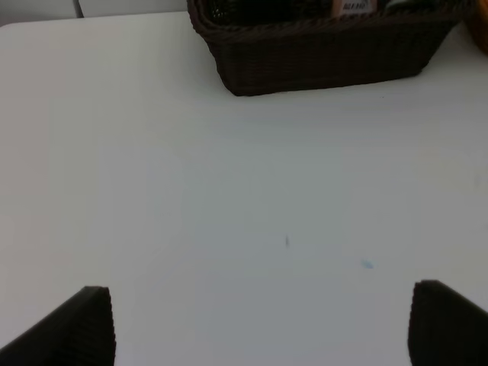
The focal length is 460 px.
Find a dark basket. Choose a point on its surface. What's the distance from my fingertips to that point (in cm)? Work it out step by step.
Where the fingertips would meet: at (261, 298), depth ≈ 12.4 cm
Dark basket: at (320, 49), depth ≈ 48.6 cm
Ahead = object depth - fingertip depth = 48.6 - 12.4 = 36.2 cm
Right of the fingertips ≈ 7.2 cm
Down from the fingertips ≈ -17.2 cm
Total distance = √(ahead² + right² + down²) = √(36.2² + 7.2² + (-17.2)²) = 40.7 cm
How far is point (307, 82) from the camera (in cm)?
52.8
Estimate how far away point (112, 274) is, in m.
0.402
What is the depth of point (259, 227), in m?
0.429
